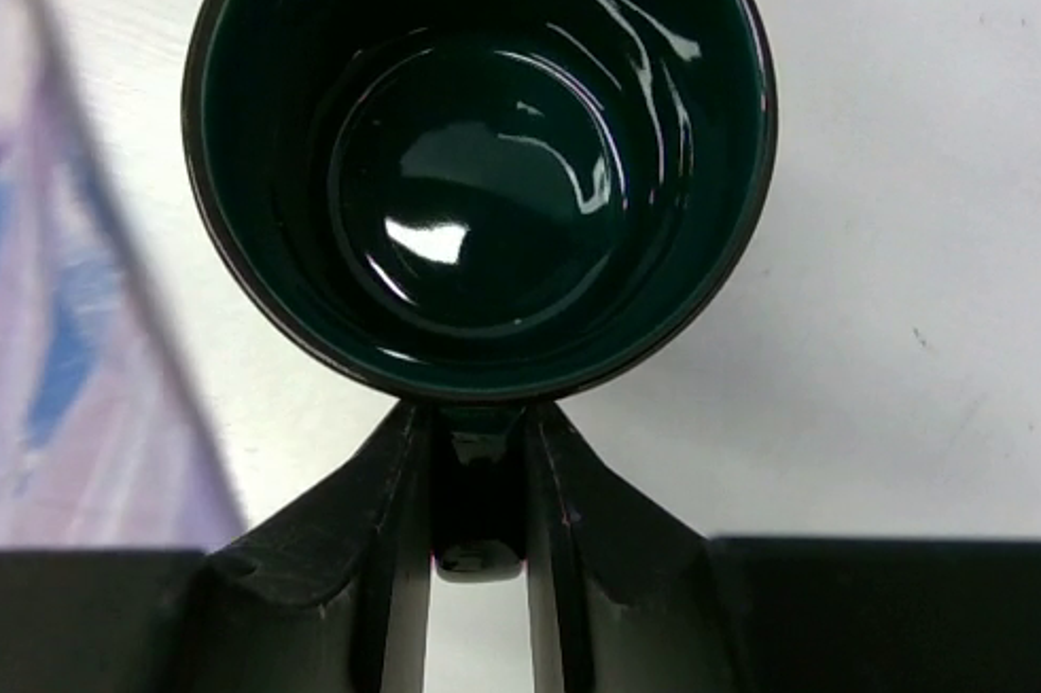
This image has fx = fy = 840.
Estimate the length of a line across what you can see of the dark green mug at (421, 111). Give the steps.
True size ≈ 8.9 cm
Edge pixels: (183, 111), (774, 111)
Size in pixels = 774 - 183 = 591 px
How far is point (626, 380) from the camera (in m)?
0.28
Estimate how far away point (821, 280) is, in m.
0.28
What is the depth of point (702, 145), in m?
0.14
